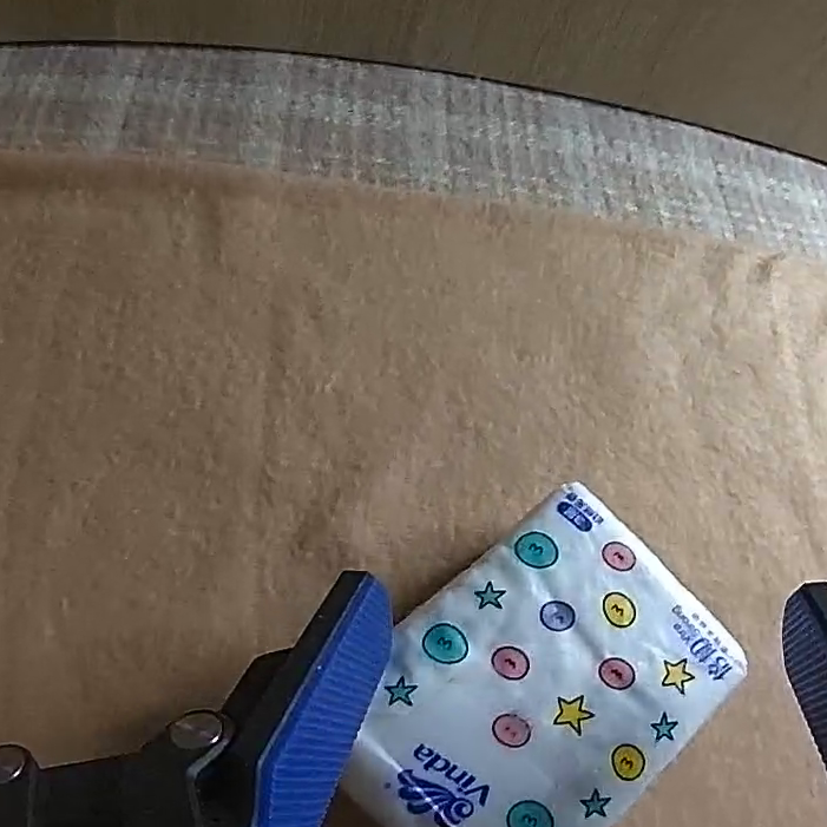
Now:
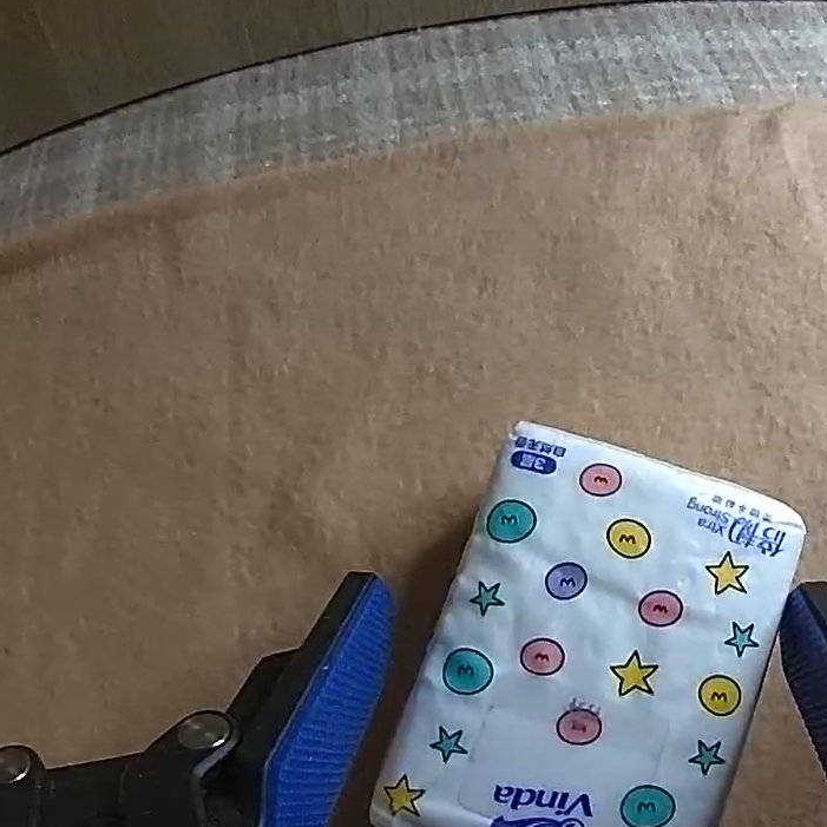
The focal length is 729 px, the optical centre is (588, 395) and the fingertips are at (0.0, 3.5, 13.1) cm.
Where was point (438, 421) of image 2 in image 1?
[474, 472]
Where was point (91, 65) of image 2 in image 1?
out of view
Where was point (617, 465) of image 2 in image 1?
[634, 551]
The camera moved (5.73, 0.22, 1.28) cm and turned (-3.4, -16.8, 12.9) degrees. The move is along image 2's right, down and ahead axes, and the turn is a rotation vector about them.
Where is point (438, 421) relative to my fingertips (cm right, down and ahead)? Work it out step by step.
Same point in image 1: (474, 472)
Lens distortion: small
With the camera's turn undone = (474, 472) rotated by (3.4, 16.8, -12.9) degrees = (703, 428)
Shift in x = 703 - 438 = 265 px
Pixels from centre = 703 - 588 = 115 px
Depth = (focal length * move right - pixels from centre * move ahead) / shift = (729 * 5.73 - 115 * 1.28) / 265 = (4177.17 - 147.2) / 265 = 4029.97 / 265 = 15.2 cm
Right of the camera = (x - centre x) * depth / focal length = (438 - 588) * 15.2 / 729 = -3.1 cm
Down from the camera = (y - centre y) * depth / focal length = (421 - 395) * 15.2 / 729 = 0.5 cm
From the fingertips = (right, down, depth) - fingertips = (-3.1, 0.5, 15.2) - (0.0, 3.5, 13.1) = (-3.1, -3.0, 2.1) cm
Would the fingertips close on that exact spot? no
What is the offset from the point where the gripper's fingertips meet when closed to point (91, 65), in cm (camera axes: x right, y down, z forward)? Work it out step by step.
Same point in image 1: out of view, so can't triangulate
Estimated depth ≈ 17.4 cm
Right of the camera ≈ -15.8 cm
Down from the camera ≈ -10.5 cm
From the fingertips = (right, down, depth) - fingertips = (-15.8, -10.5, 17.4) - (0.0, 3.5, 13.1) = (-15.8, -14.0, 4.3) cm
Would the fingertips close on that exact spot? no
